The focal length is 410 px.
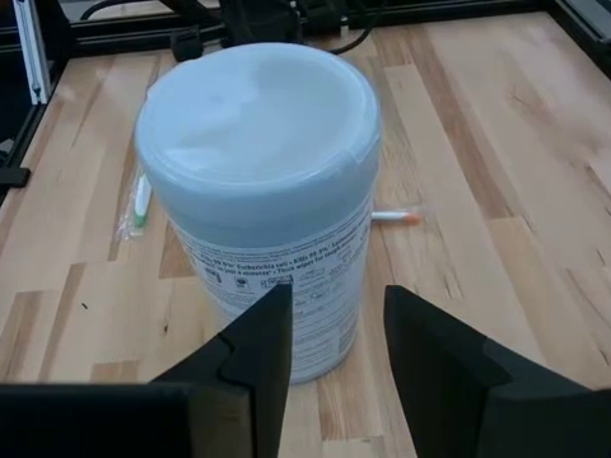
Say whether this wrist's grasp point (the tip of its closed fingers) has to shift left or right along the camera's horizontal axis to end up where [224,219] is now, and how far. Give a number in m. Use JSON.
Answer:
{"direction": "left", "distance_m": 0.039}

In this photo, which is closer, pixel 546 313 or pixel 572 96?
pixel 546 313

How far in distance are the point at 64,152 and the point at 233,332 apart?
50.5 cm

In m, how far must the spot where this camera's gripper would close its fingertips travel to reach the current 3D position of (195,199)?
0.073

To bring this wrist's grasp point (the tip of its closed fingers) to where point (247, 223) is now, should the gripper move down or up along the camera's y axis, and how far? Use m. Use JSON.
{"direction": "up", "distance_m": 0.021}

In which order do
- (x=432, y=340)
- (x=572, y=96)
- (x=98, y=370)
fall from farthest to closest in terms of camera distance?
(x=572, y=96) > (x=98, y=370) > (x=432, y=340)

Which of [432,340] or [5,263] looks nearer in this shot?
[432,340]

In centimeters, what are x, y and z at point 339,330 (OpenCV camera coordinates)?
(2.1, 6.5, 26.4)

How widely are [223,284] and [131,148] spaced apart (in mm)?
355

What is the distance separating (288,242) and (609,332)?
0.989ft

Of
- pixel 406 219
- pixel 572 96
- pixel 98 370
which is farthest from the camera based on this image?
pixel 572 96

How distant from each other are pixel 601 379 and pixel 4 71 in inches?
32.23

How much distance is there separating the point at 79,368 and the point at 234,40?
345 mm

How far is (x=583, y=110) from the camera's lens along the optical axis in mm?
484

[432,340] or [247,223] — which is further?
[247,223]

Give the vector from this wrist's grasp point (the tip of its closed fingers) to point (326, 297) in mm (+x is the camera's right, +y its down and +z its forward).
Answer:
(2, 17, 106)

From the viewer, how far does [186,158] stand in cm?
15.7

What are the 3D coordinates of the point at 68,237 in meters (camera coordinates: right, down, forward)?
(-0.238, 0.008, 0.408)

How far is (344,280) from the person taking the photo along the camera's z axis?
21.5 centimetres

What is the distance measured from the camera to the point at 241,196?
148mm

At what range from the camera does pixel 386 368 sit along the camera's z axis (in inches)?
12.47

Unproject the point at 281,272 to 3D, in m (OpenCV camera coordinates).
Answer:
(-0.010, 0.019, 0.182)

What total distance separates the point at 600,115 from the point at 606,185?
114 mm

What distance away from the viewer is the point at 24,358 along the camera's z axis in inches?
13.13

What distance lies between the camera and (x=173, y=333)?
340mm

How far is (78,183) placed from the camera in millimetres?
452

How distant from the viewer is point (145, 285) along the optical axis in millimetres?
370
